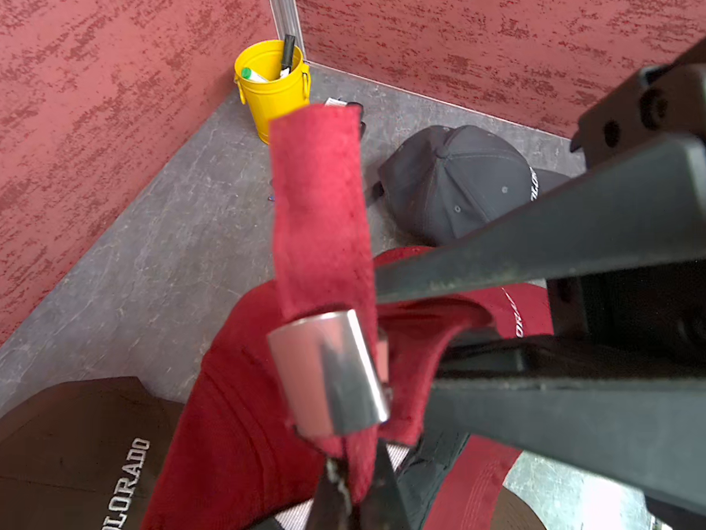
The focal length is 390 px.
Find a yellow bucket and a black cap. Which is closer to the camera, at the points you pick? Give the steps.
Yellow bucket: at (277, 97), depth ≈ 55.1 cm
Black cap: at (455, 176), depth ≈ 43.1 cm
Depths: 43.1 < 55.1
Answer: black cap
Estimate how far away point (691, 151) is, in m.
0.070
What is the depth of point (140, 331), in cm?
47.7
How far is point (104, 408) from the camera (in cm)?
35.2
